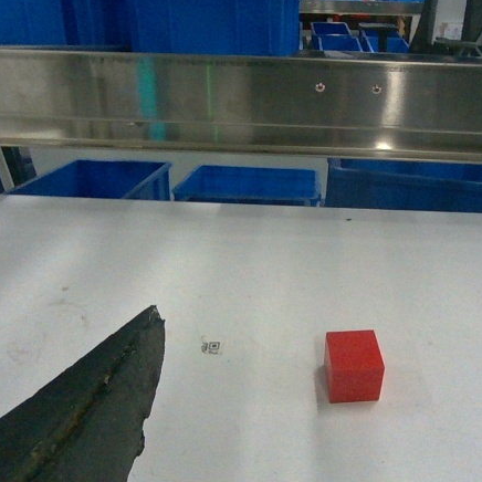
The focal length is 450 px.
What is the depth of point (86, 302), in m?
0.394
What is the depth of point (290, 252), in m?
0.467
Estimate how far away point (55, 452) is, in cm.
6.4
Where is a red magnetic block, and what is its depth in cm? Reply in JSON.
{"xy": [354, 365], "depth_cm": 29.5}
